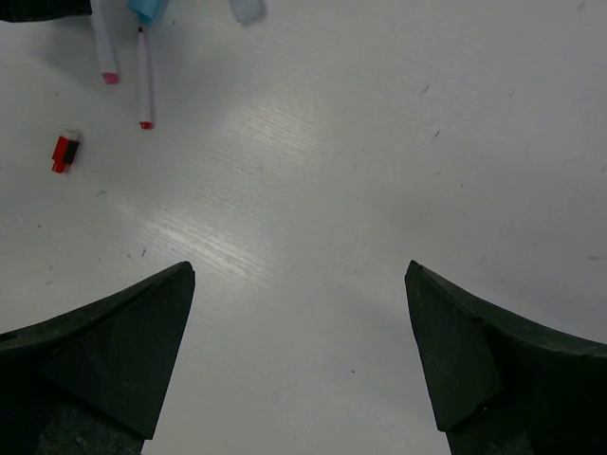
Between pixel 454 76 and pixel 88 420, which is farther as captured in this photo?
pixel 454 76

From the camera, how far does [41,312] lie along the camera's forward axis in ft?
1.19

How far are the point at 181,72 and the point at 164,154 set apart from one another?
2.87 inches

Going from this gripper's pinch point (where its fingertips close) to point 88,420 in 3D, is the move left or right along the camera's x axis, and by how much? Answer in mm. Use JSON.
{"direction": "left", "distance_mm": 44}

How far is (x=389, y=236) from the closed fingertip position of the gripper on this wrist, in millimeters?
163

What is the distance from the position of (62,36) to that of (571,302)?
489 mm

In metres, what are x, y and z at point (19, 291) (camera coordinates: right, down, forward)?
(-0.290, 0.065, 0.367)

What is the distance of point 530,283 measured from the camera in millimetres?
280

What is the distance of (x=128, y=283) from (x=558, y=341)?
0.35 m

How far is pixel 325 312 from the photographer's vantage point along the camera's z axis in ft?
1.02

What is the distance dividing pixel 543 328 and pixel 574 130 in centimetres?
25.1

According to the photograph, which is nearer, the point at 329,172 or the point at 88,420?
the point at 88,420

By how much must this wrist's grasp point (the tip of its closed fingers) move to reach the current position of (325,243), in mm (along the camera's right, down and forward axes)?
(18, -4, 157)

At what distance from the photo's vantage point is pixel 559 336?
7.8 centimetres

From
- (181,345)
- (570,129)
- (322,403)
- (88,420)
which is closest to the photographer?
(88,420)

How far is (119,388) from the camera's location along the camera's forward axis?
3.70 inches

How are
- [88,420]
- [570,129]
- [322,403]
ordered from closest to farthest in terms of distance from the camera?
[88,420], [570,129], [322,403]

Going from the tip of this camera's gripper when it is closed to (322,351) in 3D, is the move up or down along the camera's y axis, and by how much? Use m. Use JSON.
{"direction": "down", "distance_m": 0.087}

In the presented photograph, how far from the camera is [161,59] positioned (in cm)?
32.4

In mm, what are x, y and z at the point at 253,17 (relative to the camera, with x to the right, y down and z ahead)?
(-47, -172, 305)

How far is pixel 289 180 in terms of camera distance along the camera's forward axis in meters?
0.31

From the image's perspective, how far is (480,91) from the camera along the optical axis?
278mm

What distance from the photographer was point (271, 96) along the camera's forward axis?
0.31 m

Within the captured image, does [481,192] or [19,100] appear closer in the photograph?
[481,192]

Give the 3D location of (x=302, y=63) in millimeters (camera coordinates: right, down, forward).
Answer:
(-7, -131, 302)

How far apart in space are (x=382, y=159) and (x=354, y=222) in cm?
5.4

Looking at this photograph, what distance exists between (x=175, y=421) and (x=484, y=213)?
32.6 centimetres
